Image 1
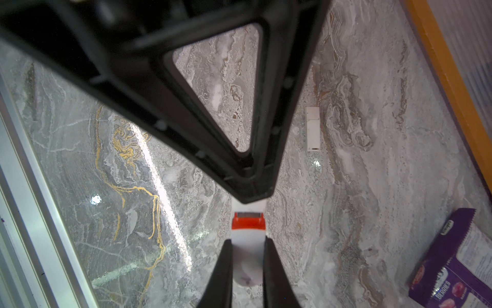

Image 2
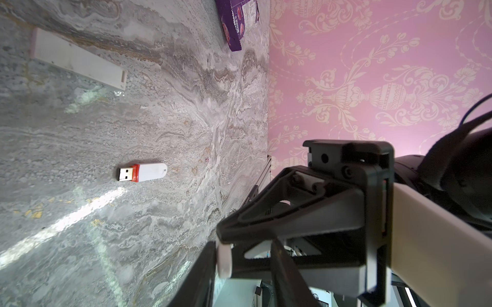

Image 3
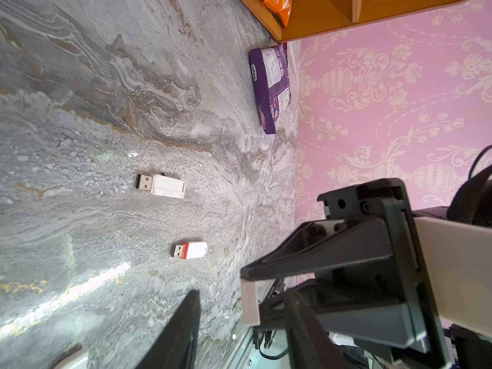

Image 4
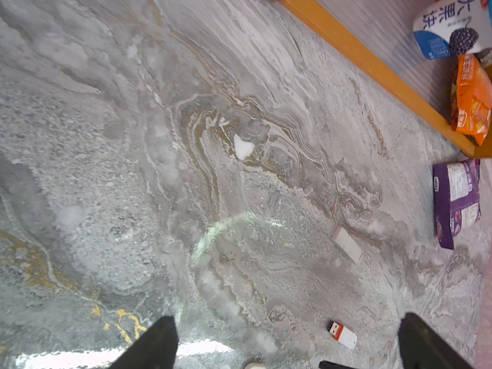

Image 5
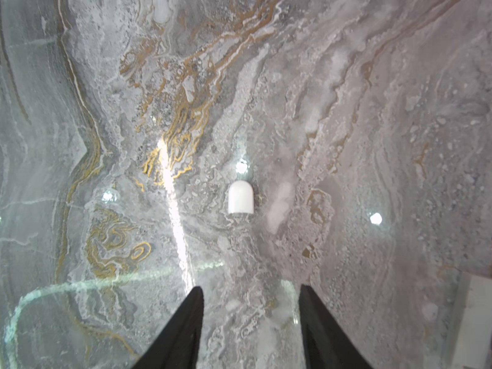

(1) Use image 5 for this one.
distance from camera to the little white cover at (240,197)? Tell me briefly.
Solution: Around 0.129m.
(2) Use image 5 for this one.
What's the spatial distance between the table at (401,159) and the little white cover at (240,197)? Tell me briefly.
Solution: Approximately 0.103m.
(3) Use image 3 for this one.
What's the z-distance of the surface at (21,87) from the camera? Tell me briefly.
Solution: Roughly 0.111m.
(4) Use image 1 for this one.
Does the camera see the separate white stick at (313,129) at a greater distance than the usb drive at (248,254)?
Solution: Yes
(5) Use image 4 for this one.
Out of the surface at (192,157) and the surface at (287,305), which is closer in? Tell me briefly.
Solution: The surface at (192,157).
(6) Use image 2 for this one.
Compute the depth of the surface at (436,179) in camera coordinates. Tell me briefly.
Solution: Its depth is about 0.127m.
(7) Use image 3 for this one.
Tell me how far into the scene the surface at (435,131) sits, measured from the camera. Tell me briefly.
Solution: It's about 0.591m away.
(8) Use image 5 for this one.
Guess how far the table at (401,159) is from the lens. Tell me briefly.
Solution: Roughly 0.128m.
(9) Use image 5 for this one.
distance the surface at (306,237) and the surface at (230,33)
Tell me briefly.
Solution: About 0.135m.
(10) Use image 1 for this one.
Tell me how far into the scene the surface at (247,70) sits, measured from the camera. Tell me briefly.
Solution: 0.231m or so.
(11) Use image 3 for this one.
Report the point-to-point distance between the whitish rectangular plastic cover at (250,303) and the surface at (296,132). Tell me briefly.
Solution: It's about 0.628m.
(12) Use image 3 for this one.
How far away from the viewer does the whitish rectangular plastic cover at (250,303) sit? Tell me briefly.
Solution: Roughly 0.103m.
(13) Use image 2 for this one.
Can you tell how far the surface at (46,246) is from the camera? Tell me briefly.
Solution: Somewhere near 0.125m.
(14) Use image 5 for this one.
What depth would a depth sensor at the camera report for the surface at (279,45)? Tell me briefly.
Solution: Its depth is about 0.132m.
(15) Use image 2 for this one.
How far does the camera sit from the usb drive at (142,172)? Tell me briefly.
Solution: Its depth is about 0.183m.
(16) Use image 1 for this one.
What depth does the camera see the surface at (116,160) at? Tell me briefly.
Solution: Roughly 0.215m.
